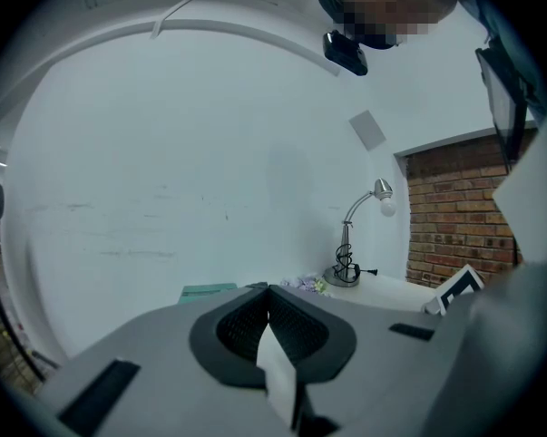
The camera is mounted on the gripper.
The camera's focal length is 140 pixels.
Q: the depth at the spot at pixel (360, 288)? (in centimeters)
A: 44.1 centimeters
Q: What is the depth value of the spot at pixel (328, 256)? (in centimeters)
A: 58.3 centimeters
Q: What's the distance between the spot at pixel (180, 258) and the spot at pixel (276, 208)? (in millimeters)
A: 351 millimeters
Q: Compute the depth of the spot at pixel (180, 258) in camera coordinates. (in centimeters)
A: 35.1 centimeters
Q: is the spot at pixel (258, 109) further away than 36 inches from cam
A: Nope
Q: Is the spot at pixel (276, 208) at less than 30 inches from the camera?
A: Yep
